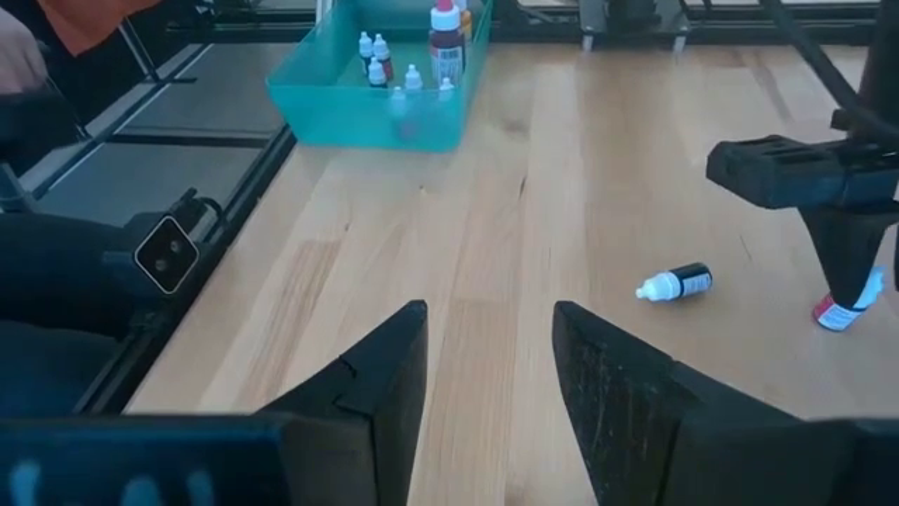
Q1. How far must the fingertips go to be at the tiny whitish food coloring bottle near column 681, row 281?
Options: 13.9 inches | 9.2 inches
A1. 9.2 inches

Q2. how much further forward from the jaw tips to the white cap near column 413, row 78
Options: 15.5 inches | 9.0 inches
A2. 15.5 inches

Q3. how far forward must the claw go to be level with the small white-capped bottle near column 835, row 316
Options: 3.9 inches | 5.8 inches | 2.6 inches
A3. 5.8 inches

